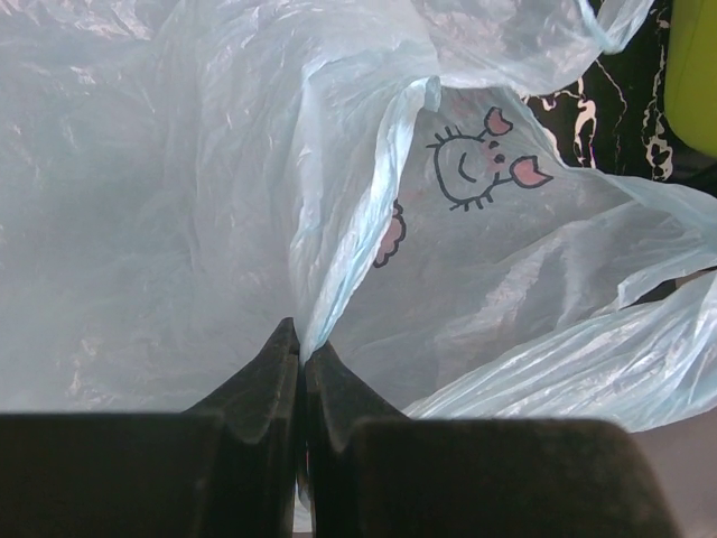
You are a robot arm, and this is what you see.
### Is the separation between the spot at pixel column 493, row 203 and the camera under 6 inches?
no

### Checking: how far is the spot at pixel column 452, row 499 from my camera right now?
1.2 inches

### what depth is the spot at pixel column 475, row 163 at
11.0 inches

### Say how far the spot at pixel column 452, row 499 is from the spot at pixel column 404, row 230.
9.9 inches

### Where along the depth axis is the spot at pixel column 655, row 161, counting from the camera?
17.2 inches

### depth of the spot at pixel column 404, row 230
11.0 inches

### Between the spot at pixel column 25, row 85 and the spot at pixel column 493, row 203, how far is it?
10.0 inches

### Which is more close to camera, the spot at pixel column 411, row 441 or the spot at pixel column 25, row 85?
the spot at pixel column 411, row 441

